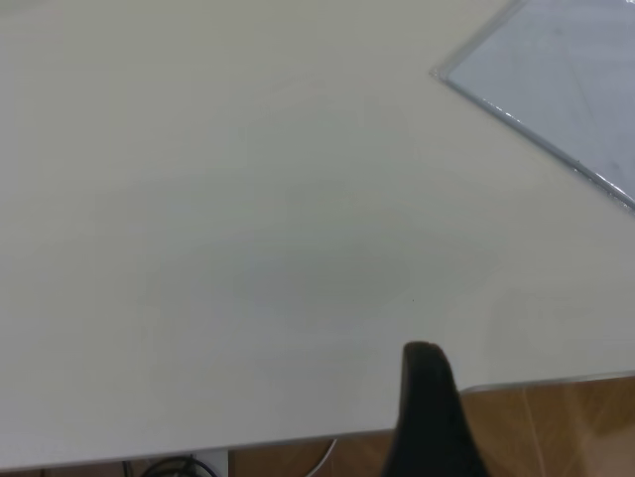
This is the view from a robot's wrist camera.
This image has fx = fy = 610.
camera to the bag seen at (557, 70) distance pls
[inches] 22.9
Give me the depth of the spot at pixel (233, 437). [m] 0.438
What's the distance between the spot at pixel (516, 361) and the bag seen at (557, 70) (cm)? 29.2
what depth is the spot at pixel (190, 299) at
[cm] 48.5
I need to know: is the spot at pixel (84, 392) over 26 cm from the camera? yes
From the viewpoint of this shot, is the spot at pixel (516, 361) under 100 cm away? yes
